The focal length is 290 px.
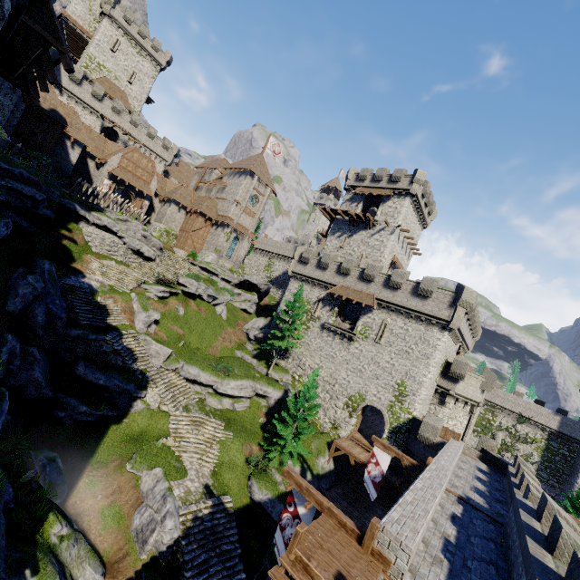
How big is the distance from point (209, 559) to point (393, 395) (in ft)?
63.1

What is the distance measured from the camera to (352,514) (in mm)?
20500

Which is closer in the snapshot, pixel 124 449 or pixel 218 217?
pixel 124 449

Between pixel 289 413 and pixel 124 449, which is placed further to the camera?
pixel 289 413

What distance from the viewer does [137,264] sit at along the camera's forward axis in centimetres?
3425

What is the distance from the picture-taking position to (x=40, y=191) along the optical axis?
23594 millimetres

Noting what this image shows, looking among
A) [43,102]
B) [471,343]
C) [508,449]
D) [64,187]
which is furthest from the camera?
[508,449]

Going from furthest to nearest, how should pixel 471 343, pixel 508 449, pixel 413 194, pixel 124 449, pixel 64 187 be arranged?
pixel 508 449 → pixel 471 343 → pixel 413 194 → pixel 64 187 → pixel 124 449

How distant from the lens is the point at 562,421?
45.4 m

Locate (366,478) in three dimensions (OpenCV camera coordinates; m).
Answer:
(4.61, 11.33, 17.47)

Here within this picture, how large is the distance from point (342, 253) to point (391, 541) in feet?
119

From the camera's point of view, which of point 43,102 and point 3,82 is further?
point 43,102

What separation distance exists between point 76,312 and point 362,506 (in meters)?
25.9

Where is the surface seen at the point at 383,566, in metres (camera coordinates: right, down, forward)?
(2.59, 7.65, 8.02)

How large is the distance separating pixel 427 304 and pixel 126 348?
27.0 meters

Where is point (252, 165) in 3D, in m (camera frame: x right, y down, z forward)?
(-5.84, -19.36, 45.06)

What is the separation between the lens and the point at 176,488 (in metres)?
17.8

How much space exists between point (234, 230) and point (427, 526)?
41928mm

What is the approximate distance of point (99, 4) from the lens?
48.0 meters

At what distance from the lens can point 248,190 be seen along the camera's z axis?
45469 millimetres

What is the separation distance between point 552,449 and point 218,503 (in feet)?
179

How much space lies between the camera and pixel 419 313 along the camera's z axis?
93.0ft

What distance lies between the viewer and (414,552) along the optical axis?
8.74m
